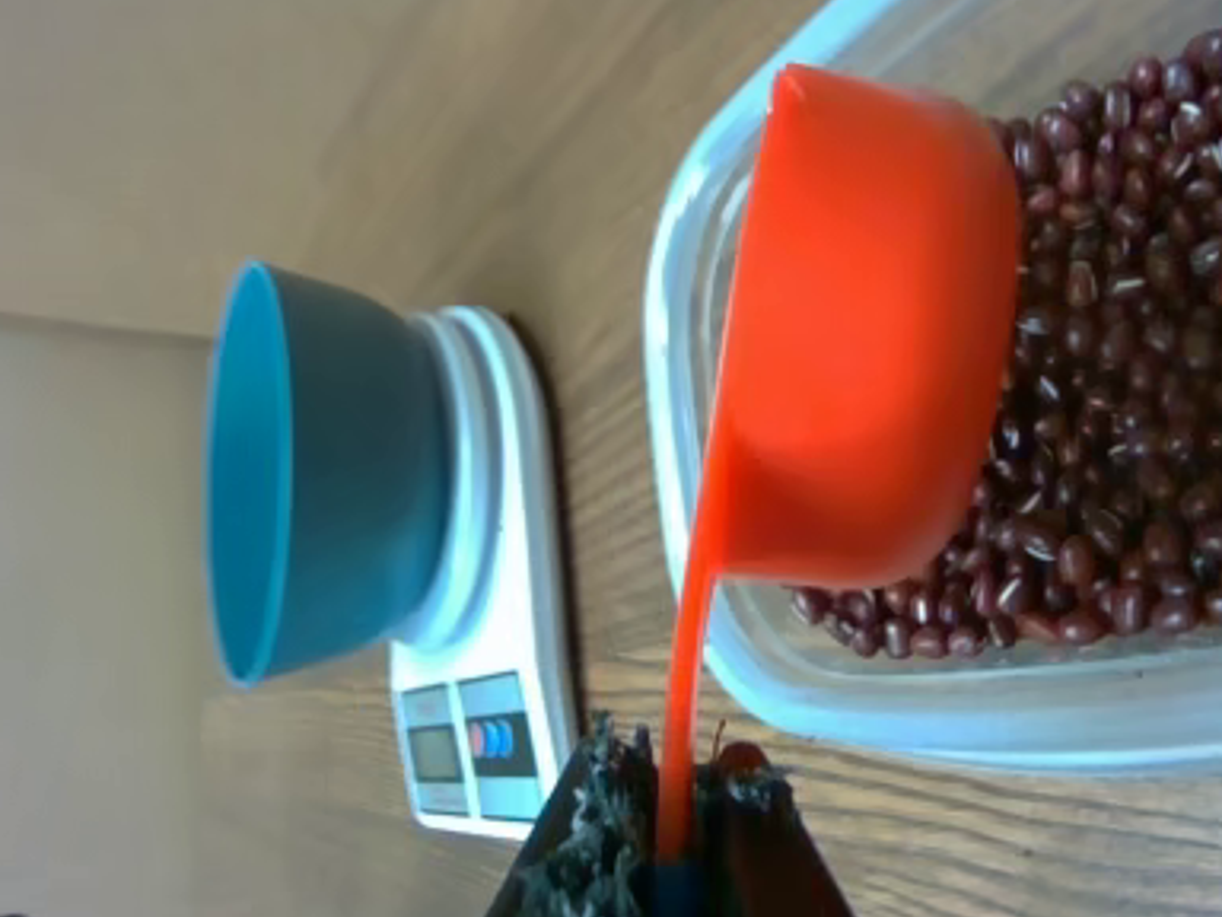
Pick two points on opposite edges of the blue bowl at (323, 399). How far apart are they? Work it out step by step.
Actual span ~ 13.8 cm
Opposite edges: (329, 284), (329, 657)
Span in the image = 657 - 284 = 373 px
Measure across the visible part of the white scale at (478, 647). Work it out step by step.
Actual span ~ 21.0 cm
Opposite edges: (483, 310), (483, 832)
Span in the image = 832 - 310 = 522 px
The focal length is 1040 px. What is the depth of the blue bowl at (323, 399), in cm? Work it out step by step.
Depth = focal length * actual span / span in the image = 1040 * 13.8 / 373 = 38.5 cm
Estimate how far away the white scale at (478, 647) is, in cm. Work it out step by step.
Depth = focal length * actual span / span in the image = 1040 * 21.0 / 522 = 41.8 cm
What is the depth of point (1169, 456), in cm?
16.1
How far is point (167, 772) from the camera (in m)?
1.032
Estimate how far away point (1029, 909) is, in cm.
21.5
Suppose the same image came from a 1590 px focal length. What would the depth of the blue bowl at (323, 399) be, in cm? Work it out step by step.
Depth = focal length * actual span / span in the image = 1590 * 13.8 / 373 = 58.8 cm
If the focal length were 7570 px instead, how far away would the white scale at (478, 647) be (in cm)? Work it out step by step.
Depth = focal length * actual span / span in the image = 7570 * 21.0 / 522 = 304.5 cm
